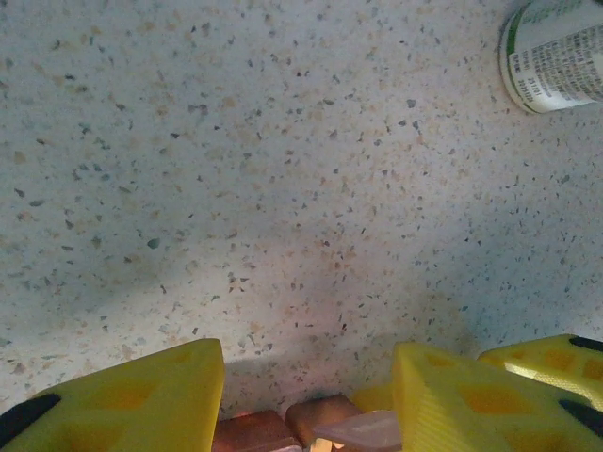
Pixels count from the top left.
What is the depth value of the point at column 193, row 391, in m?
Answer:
Around 0.071m.
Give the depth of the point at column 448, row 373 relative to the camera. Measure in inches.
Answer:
Somewhere near 2.8in.
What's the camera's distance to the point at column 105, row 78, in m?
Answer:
About 0.103m.
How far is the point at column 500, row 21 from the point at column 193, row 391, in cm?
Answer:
About 19.1cm apart.
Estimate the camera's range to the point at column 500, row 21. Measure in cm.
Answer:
16.4cm, roughly.
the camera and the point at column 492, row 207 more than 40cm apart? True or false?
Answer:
false
